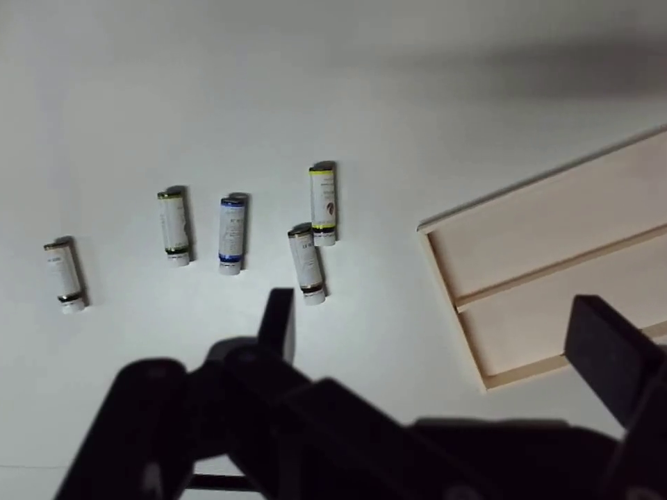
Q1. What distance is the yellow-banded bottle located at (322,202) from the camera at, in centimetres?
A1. 49.8 cm

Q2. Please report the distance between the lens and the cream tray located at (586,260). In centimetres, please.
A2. 49.2 cm

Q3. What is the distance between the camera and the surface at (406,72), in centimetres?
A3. 48.9 cm

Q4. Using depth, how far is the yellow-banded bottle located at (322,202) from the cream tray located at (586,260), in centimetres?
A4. 26.2 cm

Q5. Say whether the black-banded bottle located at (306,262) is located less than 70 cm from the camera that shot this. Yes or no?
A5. yes

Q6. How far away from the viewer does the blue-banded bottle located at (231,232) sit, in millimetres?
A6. 513 mm

